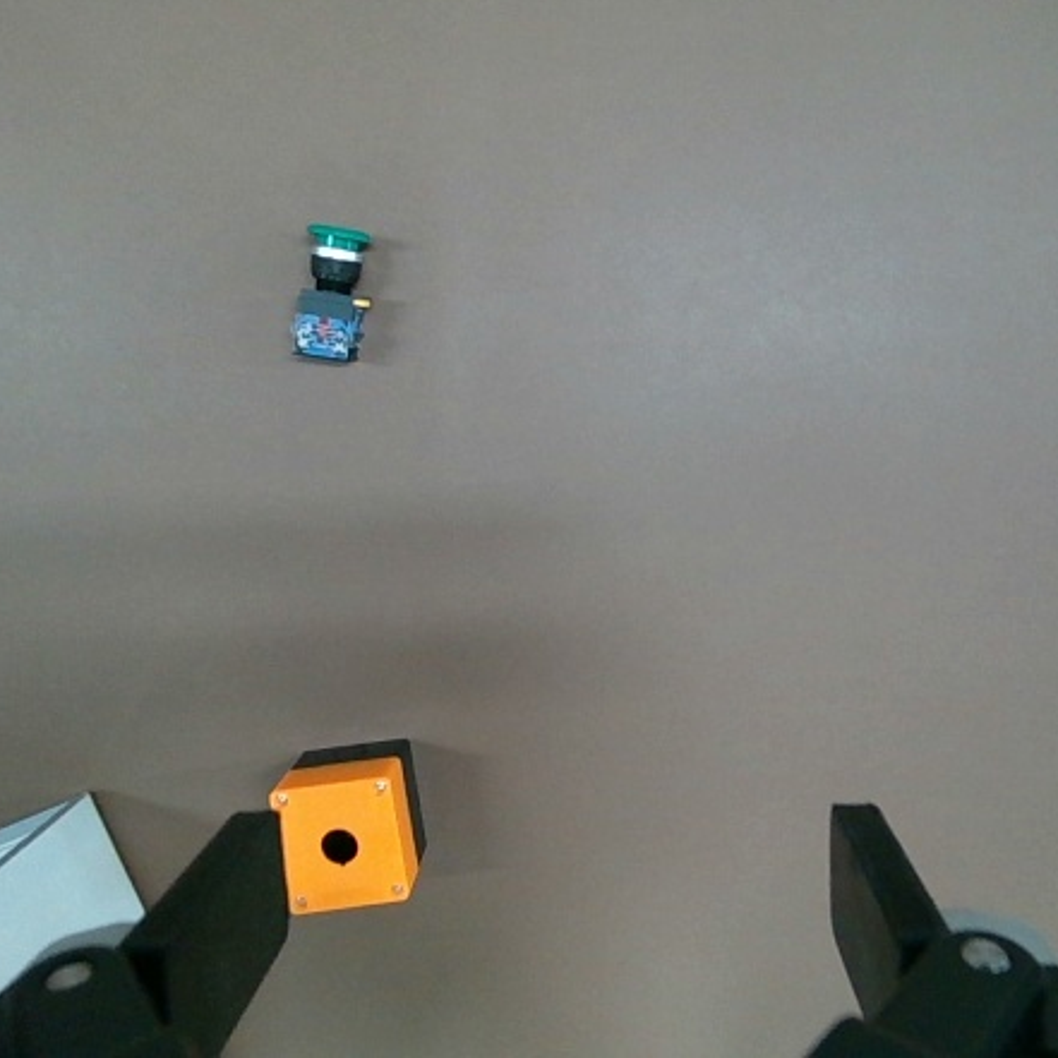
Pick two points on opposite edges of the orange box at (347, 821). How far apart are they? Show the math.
Actual span ≈ 9.5 cm
Edge pixels: (337, 750), (359, 904)
Apparent span = sqrt((359 - 337)^2 + (904 - 750)^2) = 156 px
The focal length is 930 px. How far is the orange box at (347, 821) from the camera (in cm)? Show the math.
Depth = focal length * actual span / apparent span = 930 * 9.5 / 156 = 56.6 cm
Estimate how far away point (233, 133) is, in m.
0.562
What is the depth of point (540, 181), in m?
0.568
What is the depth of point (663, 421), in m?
0.586
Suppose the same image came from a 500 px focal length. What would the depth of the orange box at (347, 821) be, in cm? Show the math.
Depth = focal length * actual span / apparent span = 500 * 9.5 / 156 = 30.4 cm
